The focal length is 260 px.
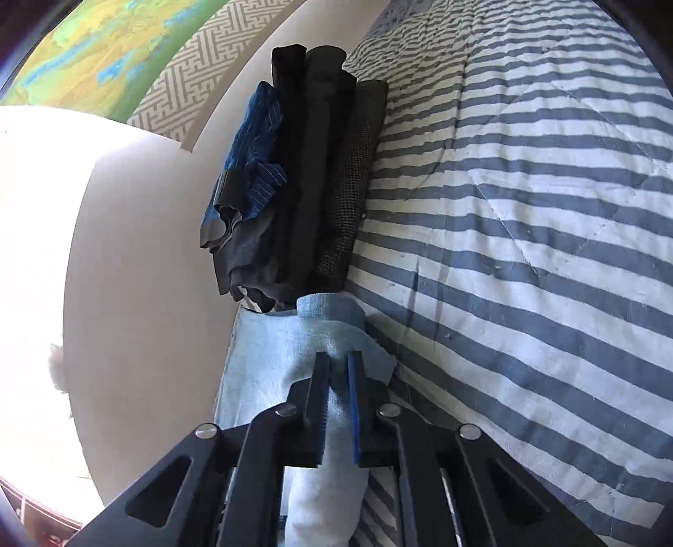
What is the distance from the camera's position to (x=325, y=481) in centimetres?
10.7

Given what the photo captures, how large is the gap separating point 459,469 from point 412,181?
19.2 cm

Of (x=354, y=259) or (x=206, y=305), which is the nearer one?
(x=354, y=259)

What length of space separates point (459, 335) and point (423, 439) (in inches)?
3.12

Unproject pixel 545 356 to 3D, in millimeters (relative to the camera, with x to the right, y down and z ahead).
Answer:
(93, 30, 85)

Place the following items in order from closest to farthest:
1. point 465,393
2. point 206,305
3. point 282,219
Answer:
point 465,393 < point 282,219 < point 206,305

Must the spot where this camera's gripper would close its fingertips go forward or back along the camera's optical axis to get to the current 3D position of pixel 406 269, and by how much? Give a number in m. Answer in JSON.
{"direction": "forward", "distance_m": 0.042}

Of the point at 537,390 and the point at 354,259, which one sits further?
the point at 354,259

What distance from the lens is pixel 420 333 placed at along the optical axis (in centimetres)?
14.9

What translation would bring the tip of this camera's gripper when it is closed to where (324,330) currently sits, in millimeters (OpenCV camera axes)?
(-8, -14, 9)

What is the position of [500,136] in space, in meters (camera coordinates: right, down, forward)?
(0.109, -0.102, 0.124)

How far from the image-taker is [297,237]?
0.668 feet

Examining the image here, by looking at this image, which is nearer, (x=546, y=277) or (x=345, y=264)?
(x=546, y=277)

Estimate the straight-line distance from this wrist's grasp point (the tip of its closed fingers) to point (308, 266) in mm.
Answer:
101

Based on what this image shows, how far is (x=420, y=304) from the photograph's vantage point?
15.5cm

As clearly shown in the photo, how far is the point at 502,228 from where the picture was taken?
0.118 m

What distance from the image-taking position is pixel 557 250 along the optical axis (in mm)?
90

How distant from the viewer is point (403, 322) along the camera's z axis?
162 millimetres

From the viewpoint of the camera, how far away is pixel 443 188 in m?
0.159

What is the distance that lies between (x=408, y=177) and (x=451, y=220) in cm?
6.6

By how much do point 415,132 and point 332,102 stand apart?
8.4 centimetres

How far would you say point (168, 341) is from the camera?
0.483 m

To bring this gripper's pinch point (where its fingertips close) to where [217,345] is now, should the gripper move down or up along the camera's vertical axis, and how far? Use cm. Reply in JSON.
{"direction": "down", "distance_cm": 9.4}

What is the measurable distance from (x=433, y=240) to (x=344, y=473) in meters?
0.148

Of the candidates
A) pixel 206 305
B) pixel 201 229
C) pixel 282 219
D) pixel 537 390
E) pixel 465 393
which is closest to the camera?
pixel 537 390

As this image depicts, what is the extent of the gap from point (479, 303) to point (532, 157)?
9.5cm

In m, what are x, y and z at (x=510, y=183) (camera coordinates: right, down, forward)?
(0.101, -0.061, 0.117)
